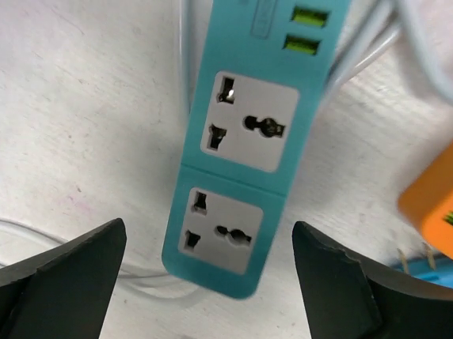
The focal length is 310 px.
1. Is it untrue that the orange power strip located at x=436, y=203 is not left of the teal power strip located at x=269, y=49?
no
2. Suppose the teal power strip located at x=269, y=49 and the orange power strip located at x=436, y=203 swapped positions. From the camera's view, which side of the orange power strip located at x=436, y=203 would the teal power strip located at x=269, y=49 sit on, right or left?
right
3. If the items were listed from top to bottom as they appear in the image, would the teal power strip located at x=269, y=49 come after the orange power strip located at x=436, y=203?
no
